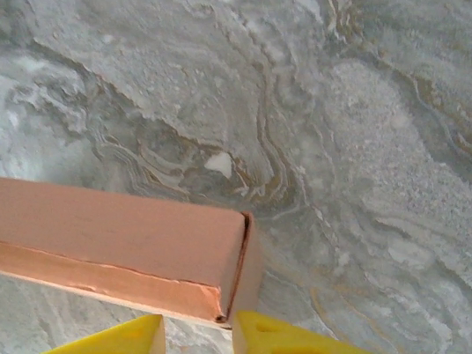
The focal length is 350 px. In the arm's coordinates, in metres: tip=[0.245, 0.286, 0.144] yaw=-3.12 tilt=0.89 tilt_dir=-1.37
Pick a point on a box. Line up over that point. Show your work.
Box: pixel (171, 258)
Where the gripper would land: (215, 334)
Gap right in the picture ~ -0.013 m
Gap up in the picture ~ 0.025 m
Picture right, in the arm's axes = (cos(yaw), sin(yaw)) = (cos(-3.12), sin(-3.12)) = (-1.000, -0.022)
Picture up, in the arm's axes = (-sin(yaw), cos(yaw)) = (0.022, -1.000)
Move = gap right * picture right + gap up * picture up = -0.013 * (-1.000, -0.022) + 0.025 * (0.022, -1.000) = (0.014, -0.025) m
Target = tip + move = (0.245, 0.286) + (0.014, -0.025) = (0.259, 0.261) m
Length of the move = sqrt(0.014**2 + (-0.025)**2) = 0.029 m
Already lined up (within 0.02 m)? 0.029 >= 0.02, so no
